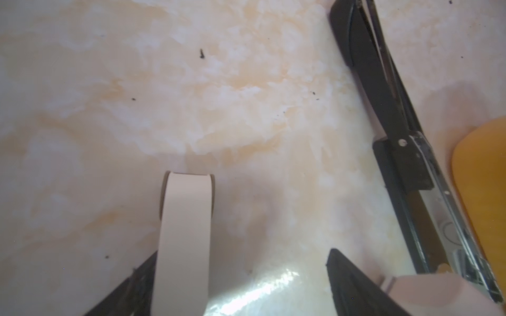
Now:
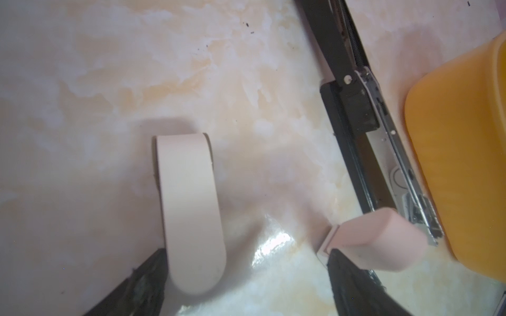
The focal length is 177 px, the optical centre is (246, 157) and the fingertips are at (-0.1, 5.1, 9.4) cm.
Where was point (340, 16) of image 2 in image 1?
[394, 84]
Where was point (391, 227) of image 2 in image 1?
[463, 296]
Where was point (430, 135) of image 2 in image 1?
[482, 192]
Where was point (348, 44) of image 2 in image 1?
[400, 108]
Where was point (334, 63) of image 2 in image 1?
[387, 125]
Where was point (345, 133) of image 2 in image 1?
[397, 188]
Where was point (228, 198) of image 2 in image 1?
[297, 241]
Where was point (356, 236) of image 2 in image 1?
[422, 295]
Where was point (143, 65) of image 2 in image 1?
[239, 129]
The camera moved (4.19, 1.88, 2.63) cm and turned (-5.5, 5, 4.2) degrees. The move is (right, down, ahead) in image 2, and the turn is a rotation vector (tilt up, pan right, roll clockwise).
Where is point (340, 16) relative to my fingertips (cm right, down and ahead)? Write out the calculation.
Same point in image 1: (394, 84)
Lens distortion: small, but non-square pixels can throw off triangulation
Estimated depth ≈ 13.1 cm
Right of the camera ≈ 7.0 cm
Down from the camera ≈ -9.8 cm
Offset = (right, down, depth) - fingertips = (7.0, -9.8, 13.1) - (-0.1, 5.1, 9.4) = (7.1, -14.9, 3.7) cm
Between the fingers? no
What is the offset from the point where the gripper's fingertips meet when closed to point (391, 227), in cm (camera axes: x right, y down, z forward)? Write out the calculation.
Same point in image 1: (463, 296)
Lens distortion: small
With the camera's turn undone = (463, 296) rotated by (5.5, -5, -4.2) degrees = (425, 247)
Parallax in x = 425 - 391 = 34 px
Pixels from centre = 425 - 246 = 179 px
Depth = (focal length * move right - pixels from centre * move ahead) / parallax = (177 * 4.19 - 179 * 2.63) / 34 = (741.63 - 470.77) / 34 = 270.86 / 34 = 8.0 cm
Right of the camera ≈ 6.5 cm
Down from the camera ≈ 3.0 cm
Offset = (right, down, depth) - fingertips = (6.5, 3.0, 8.0) - (-0.1, 5.1, 9.4) = (6.6, -2.1, -1.4) cm
Between the fingers? no
